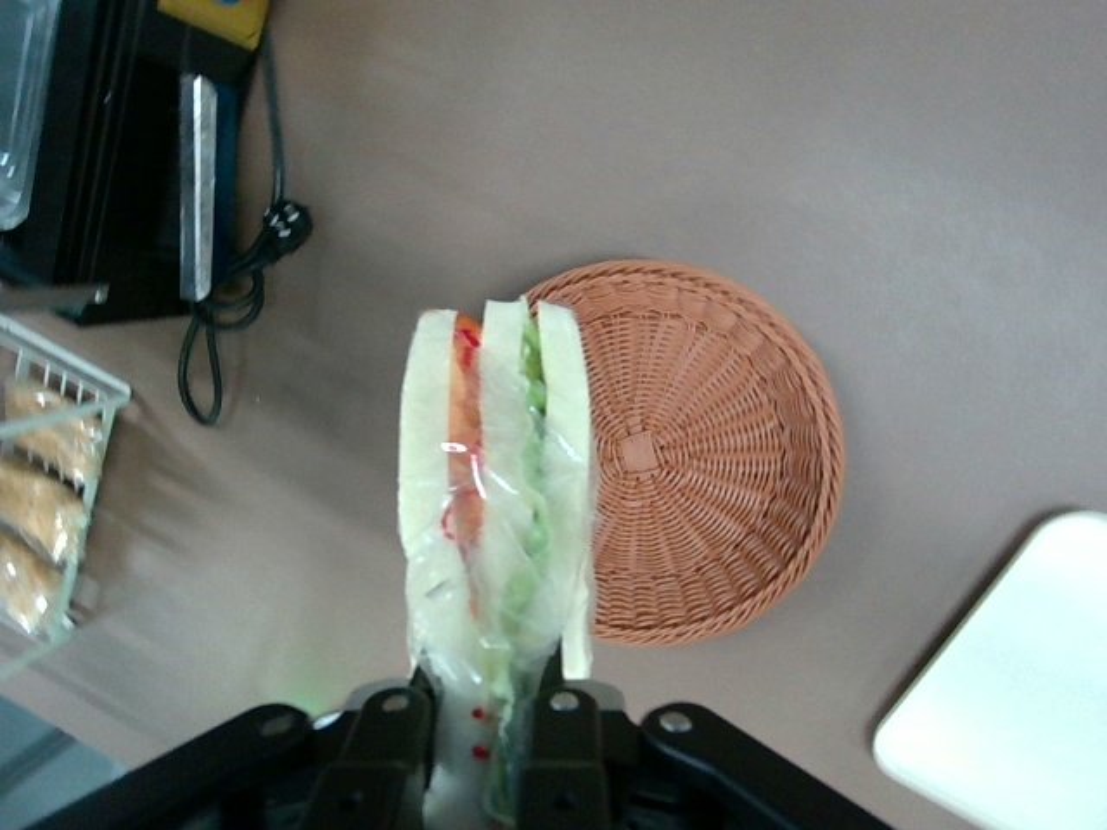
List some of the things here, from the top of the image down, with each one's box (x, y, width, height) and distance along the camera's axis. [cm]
1. black appliance: [0, 0, 254, 323], 46.5 cm
2. black power cord: [178, 31, 135, 394], 54.6 cm
3. brown wicker basket: [529, 261, 315, 384], 51.4 cm
4. white wire basket: [0, 315, 131, 365], 65.3 cm
5. white tray: [0, 315, 131, 366], 64.7 cm
6. packaged bread: [5, 379, 101, 107], 63.7 cm
7. packaged bread: [0, 458, 88, 107], 64.4 cm
8. white tray: [873, 512, 234, 318], 53.0 cm

